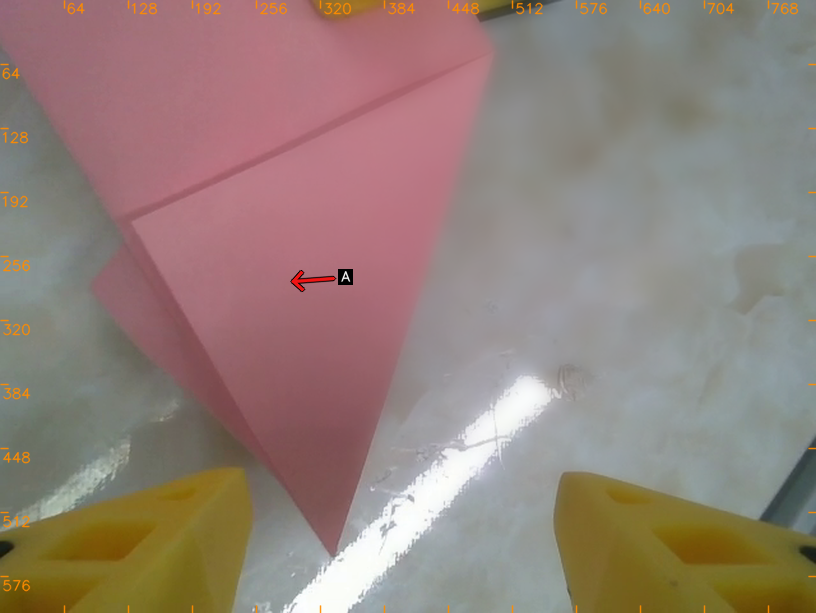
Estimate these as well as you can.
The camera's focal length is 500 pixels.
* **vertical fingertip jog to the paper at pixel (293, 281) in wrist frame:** 1.2 inches up.
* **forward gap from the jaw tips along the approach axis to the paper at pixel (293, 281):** 1.1 inches.
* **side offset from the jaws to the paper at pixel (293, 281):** 0.9 inches left.
